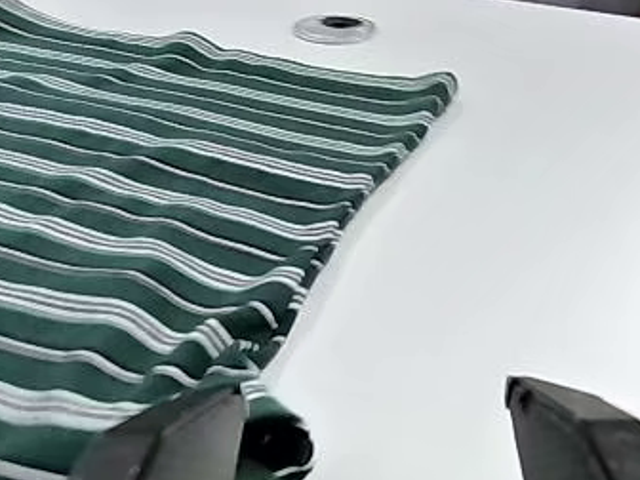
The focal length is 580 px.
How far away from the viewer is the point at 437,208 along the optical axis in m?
0.268

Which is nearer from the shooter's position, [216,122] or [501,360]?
[501,360]

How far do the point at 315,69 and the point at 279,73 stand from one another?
0.076ft

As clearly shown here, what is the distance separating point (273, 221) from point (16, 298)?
0.099 m

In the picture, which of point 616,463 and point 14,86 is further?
point 14,86

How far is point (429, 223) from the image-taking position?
259 millimetres

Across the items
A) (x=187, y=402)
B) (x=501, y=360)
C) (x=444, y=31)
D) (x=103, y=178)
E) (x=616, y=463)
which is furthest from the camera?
(x=444, y=31)

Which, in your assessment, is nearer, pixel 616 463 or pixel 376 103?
pixel 616 463

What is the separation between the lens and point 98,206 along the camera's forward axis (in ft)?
0.882

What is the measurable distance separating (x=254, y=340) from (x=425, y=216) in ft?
0.350

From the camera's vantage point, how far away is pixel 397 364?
189mm

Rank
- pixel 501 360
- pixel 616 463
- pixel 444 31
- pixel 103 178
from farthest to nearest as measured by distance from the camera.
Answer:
pixel 444 31
pixel 103 178
pixel 501 360
pixel 616 463

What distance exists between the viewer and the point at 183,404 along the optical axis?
86mm

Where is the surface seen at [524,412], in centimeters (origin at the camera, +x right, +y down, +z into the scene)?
(3.3, 2.8, 8.8)

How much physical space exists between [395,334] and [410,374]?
0.064 ft

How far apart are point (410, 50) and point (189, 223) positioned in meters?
0.250

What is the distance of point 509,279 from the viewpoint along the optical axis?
225mm

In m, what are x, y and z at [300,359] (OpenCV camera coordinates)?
(-0.007, 0.040, 0.194)

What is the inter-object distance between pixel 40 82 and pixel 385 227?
25.3cm

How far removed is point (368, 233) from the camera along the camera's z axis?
254 mm

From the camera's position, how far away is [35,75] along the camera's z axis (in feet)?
1.327

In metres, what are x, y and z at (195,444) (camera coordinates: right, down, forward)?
(-0.017, 0.028, 0.078)

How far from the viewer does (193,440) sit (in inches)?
3.07
